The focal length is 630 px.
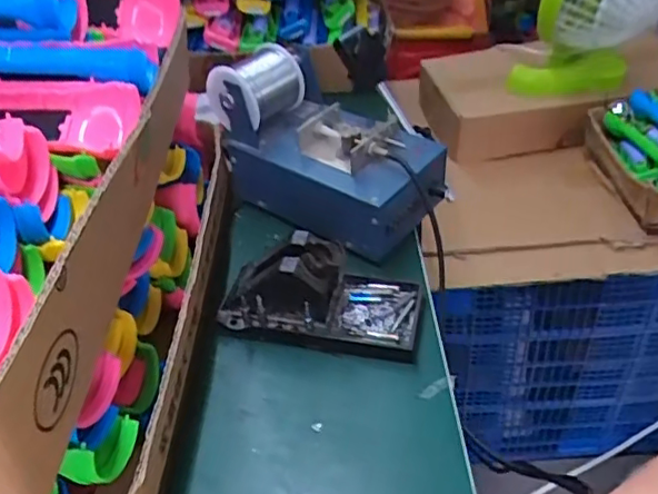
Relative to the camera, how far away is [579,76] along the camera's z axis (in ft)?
3.06

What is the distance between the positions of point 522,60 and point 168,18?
649 millimetres

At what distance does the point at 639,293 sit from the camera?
0.88 metres

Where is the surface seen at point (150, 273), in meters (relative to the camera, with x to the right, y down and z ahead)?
(-0.136, 0.020, 0.479)

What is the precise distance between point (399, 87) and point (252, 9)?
457 mm

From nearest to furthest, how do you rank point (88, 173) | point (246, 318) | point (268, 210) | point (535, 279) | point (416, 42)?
point (88, 173) → point (246, 318) → point (268, 210) → point (535, 279) → point (416, 42)

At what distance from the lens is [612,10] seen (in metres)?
0.81

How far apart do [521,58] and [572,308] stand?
39.6 cm

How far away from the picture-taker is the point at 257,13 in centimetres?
75.3

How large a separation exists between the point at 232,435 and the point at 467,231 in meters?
0.48

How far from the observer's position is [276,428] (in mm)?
442

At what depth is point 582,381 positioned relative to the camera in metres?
1.03

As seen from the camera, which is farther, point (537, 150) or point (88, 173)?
point (537, 150)

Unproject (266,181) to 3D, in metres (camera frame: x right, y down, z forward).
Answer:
(-0.059, -0.061, 0.592)

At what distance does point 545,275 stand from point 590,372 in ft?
1.05

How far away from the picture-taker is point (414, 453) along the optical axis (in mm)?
425

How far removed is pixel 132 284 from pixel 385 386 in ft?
0.65

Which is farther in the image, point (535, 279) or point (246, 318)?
point (535, 279)

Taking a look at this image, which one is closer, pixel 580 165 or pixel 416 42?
pixel 580 165

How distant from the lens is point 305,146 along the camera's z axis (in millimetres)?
573

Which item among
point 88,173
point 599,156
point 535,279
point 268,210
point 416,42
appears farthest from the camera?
point 416,42

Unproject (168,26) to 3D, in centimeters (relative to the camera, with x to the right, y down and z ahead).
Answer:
(-12.9, -17.8, 50.5)

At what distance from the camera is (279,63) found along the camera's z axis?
22.36 inches
